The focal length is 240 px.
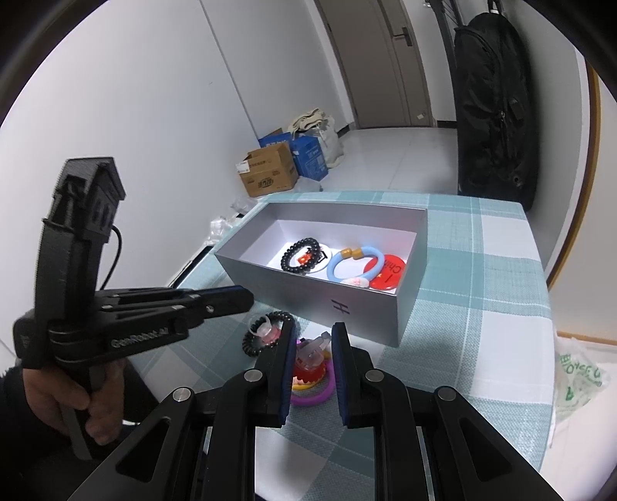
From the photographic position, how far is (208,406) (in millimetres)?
64

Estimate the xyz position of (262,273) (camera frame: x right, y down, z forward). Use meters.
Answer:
(-0.042, 0.005, 0.189)

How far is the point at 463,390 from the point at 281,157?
45.74 inches

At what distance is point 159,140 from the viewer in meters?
0.786

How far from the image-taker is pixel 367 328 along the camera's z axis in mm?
164

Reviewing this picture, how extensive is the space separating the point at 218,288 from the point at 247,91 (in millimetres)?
1468

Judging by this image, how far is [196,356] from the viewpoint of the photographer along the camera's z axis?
21.0cm

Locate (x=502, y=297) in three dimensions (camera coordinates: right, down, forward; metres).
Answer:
(0.162, 0.026, 0.157)

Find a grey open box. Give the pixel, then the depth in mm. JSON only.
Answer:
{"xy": [309, 293], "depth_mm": 171}

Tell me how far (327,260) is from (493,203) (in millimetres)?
238

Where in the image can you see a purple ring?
[313,399]

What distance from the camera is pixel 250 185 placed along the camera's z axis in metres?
1.176

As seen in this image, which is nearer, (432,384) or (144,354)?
(432,384)

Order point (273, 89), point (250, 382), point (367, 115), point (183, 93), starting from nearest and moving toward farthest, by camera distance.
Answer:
point (250, 382), point (183, 93), point (273, 89), point (367, 115)

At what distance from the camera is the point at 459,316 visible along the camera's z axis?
0.537ft

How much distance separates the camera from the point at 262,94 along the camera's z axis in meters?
1.213

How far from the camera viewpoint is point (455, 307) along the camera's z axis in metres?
0.171

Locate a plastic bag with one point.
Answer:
[579, 382]

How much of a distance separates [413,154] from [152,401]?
177.2 centimetres

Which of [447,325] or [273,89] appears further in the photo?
[273,89]
